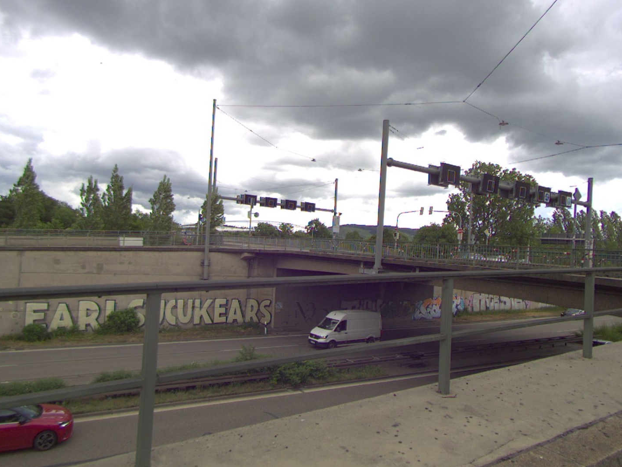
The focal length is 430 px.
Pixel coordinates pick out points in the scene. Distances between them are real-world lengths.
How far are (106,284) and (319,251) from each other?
1578cm

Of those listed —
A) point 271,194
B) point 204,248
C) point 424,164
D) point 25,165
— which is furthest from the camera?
point 271,194

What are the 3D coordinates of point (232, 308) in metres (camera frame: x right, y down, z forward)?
(-6.70, 6.14, 36.19)

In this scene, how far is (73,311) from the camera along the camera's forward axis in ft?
96.1

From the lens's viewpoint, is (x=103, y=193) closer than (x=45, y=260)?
No

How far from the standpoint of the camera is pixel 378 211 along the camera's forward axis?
2541 centimetres

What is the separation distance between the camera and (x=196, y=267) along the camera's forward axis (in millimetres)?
34411

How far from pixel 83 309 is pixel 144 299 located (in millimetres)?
4260

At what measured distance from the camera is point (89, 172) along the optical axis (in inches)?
1603

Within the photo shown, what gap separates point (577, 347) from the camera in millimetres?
31933

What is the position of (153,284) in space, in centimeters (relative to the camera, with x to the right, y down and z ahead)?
(-1220, 377, 3248)

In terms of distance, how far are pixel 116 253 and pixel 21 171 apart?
14.3 m

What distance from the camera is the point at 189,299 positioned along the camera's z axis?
34.1 metres

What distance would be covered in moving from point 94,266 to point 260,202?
1175 inches

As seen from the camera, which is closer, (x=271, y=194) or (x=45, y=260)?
(x=45, y=260)

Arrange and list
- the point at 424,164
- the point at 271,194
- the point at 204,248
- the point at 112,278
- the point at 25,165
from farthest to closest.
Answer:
the point at 271,194 → the point at 25,165 → the point at 204,248 → the point at 112,278 → the point at 424,164

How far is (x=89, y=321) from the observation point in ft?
98.2

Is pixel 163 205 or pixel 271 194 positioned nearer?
pixel 163 205

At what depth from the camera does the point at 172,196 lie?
148 ft

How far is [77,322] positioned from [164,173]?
65.9 ft

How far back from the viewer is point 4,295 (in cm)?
2702

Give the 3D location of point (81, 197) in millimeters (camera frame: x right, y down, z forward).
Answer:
(-21839, -3259, 39535)

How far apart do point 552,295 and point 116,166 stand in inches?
1735
